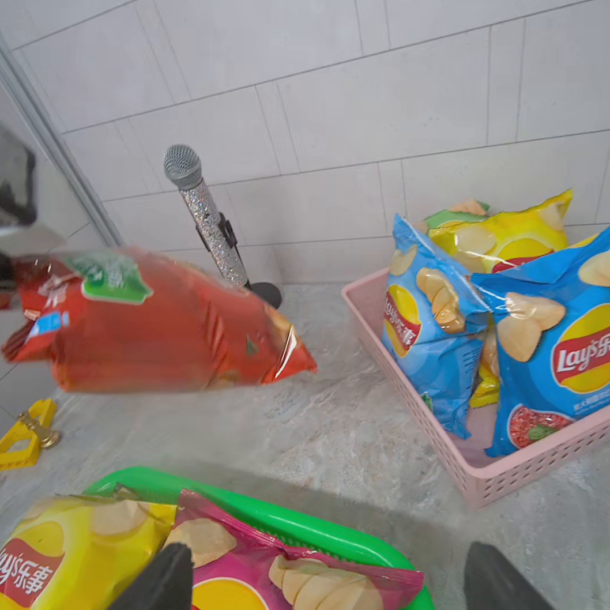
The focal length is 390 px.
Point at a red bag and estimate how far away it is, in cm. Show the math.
Pixel: (135, 324)
Endpoints: (156, 253), (160, 389)
Size in the image = √((160 - 156)² + (389 - 253)²) = 136 px
Actual size ≈ 6.9 cm
Depth = focal length × actual size / size in the image = 390 × 6.9 / 136 = 19.8 cm
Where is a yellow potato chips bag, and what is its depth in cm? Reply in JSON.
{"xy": [81, 545], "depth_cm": 28.9}
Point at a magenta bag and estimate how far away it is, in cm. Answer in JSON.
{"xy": [289, 605], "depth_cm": 25.4}
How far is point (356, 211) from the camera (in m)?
0.666
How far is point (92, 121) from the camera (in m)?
0.724
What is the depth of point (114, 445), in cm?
58.7
